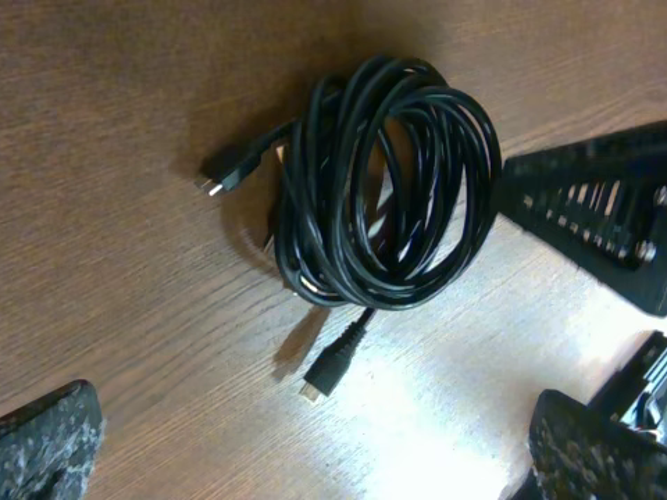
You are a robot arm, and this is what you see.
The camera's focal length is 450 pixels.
Query: Between pixel (523,49) and pixel (275,197), how far is it? Answer in centimeters. Round it. Leave out the unit.
Result: 20
Query: For this image, determine the depth of pixel (341,75). Answer in centimeters. Round it. Leave out the unit.
Result: 21
Query: Okay, how far behind pixel (589,185) does pixel (600,78) sit? Answer in centimeters. Round it. Leave out the unit.
Result: 18
Query: Distance from camera to pixel (275,197): does it exceed 27 centimeters?
Result: no
Query: Could you work out the distance between pixel (399,86) and pixel (341,75)? Answer in centimeters. Round it. Leave out the unit.
Result: 3
Query: Tell me the distance between pixel (589,185) and pixel (81,246). Answer in centimeters. Round it. Leave out the unit.
Result: 19
Query: Distance from camera: which is greater, pixel (81,246) or pixel (523,49)?
Result: pixel (523,49)
